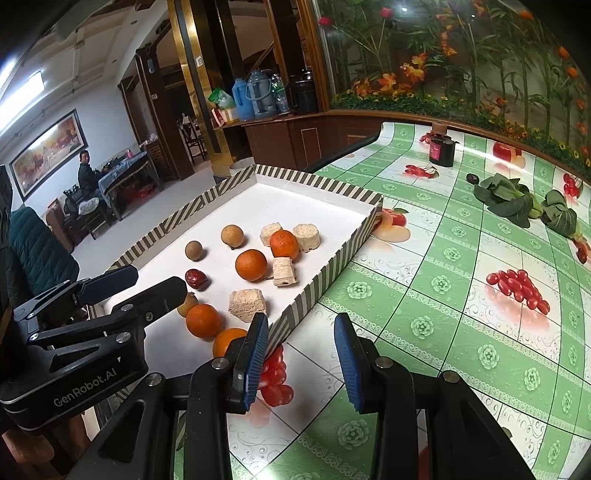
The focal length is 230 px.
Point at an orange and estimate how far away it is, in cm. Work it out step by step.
Pixel: (251, 264)
Edge pixels: (235, 265), (268, 265)
Apparent span = 268 - 235 = 33 px
Physical span ~ 3.2 cm
Distance = focal length * physical span / apparent span = 230 * 3.2 / 33 = 22.3 cm
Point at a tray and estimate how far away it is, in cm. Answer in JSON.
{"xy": [325, 280], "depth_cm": 19.5}
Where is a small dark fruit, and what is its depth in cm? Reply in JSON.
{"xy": [472, 179], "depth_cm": 30.6}
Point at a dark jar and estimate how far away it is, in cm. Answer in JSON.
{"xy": [441, 149], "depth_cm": 35.5}
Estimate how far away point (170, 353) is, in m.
0.178
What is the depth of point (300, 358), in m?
0.166
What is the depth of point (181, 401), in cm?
6.3
